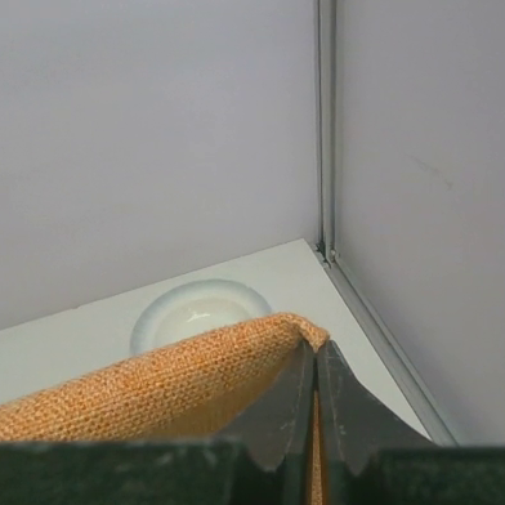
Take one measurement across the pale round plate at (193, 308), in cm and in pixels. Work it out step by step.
Real span ~ 18.2 cm
Opposite edges: (134, 327), (254, 291)
Span in pixels = sqrt((254 - 134)**2 + (327 - 291)**2) = 125 px
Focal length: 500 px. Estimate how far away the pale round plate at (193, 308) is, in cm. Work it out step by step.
Distance = focal length * real span / span in pixels = 500 * 18.2 / 125 = 72.8 cm
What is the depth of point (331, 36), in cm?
65.6
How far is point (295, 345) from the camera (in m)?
0.140
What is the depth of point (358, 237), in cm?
80.2
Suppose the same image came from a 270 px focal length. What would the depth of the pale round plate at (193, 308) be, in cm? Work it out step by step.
Distance = focal length * real span / span in pixels = 270 * 18.2 / 125 = 39.3 cm
